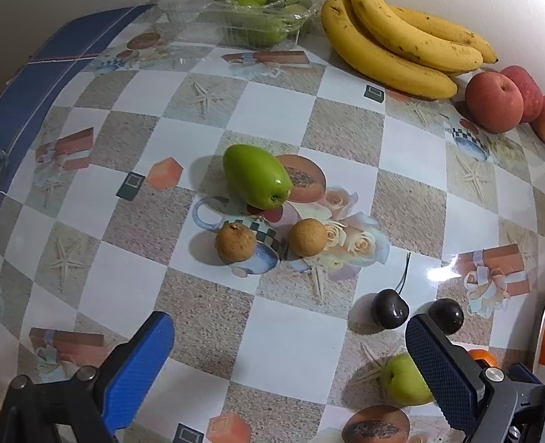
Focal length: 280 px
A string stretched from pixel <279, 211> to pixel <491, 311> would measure 19.9 centimeters.
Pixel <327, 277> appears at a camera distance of 18.9 centimeters.
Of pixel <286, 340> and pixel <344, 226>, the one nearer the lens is pixel <286, 340>.
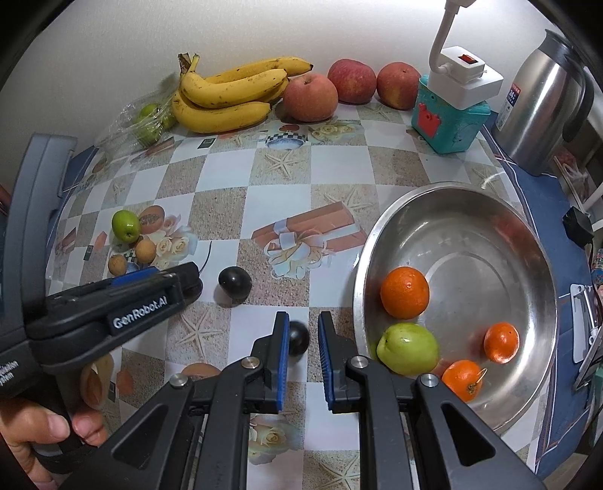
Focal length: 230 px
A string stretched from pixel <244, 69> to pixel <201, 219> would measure 23.6 centimeters.
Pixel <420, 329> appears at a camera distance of 14.0 centimeters.
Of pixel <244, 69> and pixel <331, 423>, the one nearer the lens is pixel <331, 423>.
